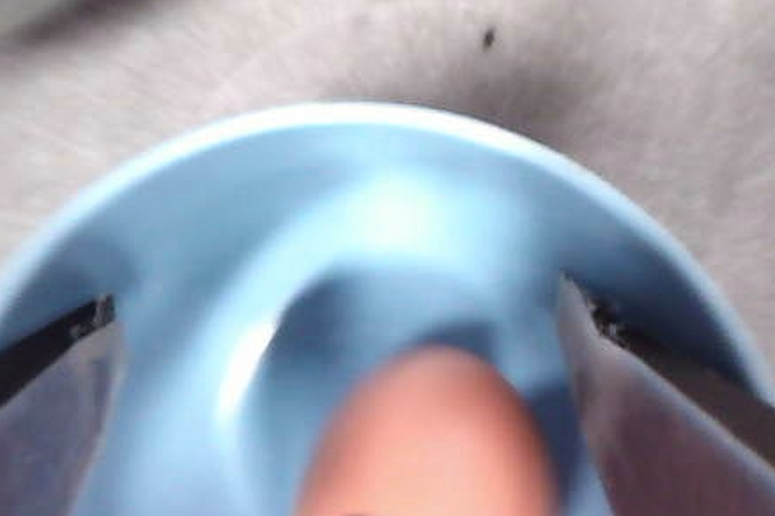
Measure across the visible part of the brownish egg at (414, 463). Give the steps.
True size: about 3.7 cm
Opposite edges: (319, 444), (554, 491)
Apparent size = sqrt((554 - 319)^2 + (491 - 444)^2) = 240 px
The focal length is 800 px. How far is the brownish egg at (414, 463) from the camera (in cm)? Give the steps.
Distance = focal length * true size / apparent size = 800 * 3.7 / 240 = 12.3 cm
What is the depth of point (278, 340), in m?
0.16
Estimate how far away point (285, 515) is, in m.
0.15
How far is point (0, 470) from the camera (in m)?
0.09
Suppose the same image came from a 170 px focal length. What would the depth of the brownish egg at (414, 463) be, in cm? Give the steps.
Distance = focal length * true size / apparent size = 170 * 3.7 / 240 = 2.6 cm
